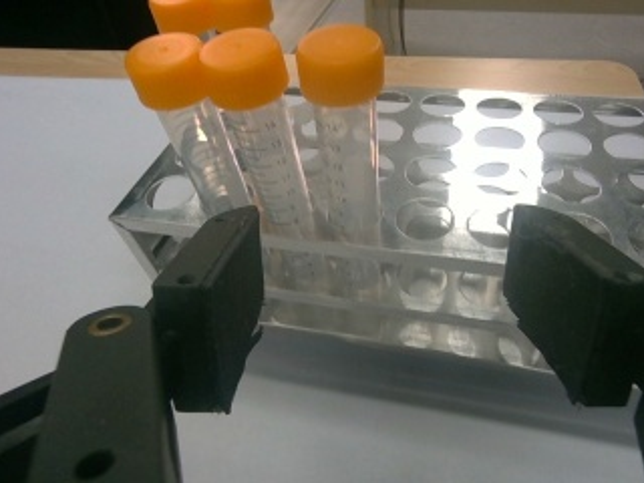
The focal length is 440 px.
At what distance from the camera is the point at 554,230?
0.278 ft

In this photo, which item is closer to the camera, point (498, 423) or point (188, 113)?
point (188, 113)

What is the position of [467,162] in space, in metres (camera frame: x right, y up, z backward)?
(0.054, 0.029, -0.157)

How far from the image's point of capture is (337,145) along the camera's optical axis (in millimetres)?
119

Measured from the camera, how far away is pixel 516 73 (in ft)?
1.237

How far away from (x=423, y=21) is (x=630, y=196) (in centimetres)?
228.8

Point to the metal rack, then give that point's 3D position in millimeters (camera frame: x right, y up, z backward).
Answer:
(572,190), at (85, 17, -142)

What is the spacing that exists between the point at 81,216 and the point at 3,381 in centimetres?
10.9

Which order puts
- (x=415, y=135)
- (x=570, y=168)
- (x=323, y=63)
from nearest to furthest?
(x=323, y=63) < (x=570, y=168) < (x=415, y=135)

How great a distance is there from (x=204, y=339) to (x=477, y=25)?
234.4cm

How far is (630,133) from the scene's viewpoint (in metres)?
0.158

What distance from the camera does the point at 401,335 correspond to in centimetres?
17.1

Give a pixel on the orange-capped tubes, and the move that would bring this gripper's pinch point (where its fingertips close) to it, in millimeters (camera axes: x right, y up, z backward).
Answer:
(335,151), offset (-13, 31, -9)

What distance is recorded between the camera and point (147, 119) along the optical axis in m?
0.354

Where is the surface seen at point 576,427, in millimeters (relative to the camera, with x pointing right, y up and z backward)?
(96, -70, -158)

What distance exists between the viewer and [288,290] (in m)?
0.164

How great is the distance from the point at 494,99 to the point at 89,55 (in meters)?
0.489

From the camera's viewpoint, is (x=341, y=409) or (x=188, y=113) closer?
(x=188, y=113)

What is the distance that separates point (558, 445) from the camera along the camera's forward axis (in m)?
0.155
